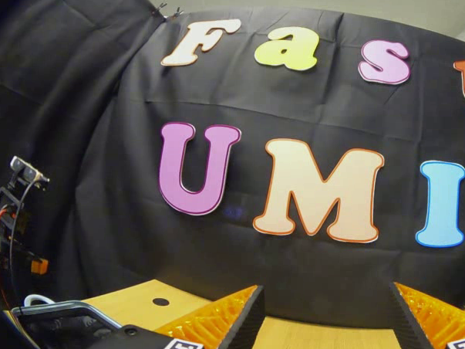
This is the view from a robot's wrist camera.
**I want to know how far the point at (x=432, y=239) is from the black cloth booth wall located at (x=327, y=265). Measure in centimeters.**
34.9 centimeters

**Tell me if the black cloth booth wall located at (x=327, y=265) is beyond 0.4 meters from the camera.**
yes

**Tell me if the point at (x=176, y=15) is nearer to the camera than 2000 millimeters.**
yes

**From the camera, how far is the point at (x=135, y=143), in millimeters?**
927 millimeters

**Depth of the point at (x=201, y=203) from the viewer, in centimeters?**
77.5 centimeters

